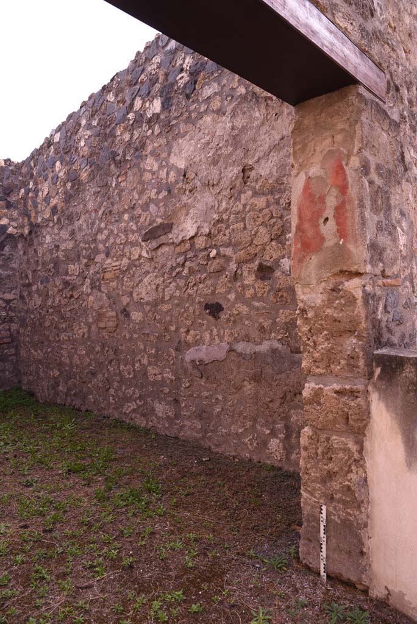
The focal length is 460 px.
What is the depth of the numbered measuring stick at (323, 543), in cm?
209.2
